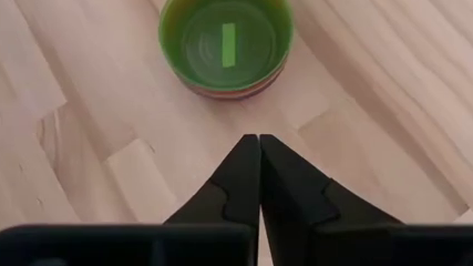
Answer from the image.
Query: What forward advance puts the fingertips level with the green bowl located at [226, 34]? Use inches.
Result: Close to 10.1 inches.
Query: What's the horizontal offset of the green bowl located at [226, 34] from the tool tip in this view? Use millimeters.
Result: Probably 14 millimeters left.
